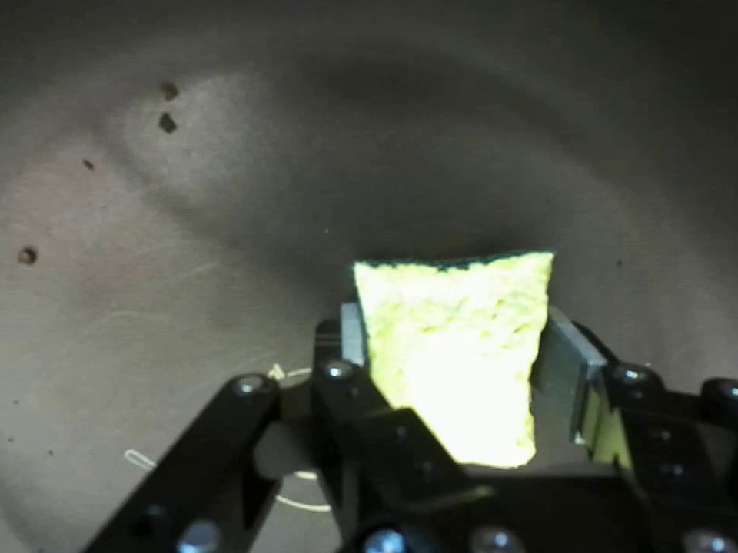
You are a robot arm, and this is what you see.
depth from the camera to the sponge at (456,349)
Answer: 5.9 inches
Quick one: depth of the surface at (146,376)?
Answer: 6.8 inches
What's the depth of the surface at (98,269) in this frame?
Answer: 6.2 inches
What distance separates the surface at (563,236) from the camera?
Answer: 6.4 inches
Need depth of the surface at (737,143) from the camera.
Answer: 6.1 inches
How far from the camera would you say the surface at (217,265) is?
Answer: 6.3 inches
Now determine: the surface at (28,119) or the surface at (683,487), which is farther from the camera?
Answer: the surface at (28,119)
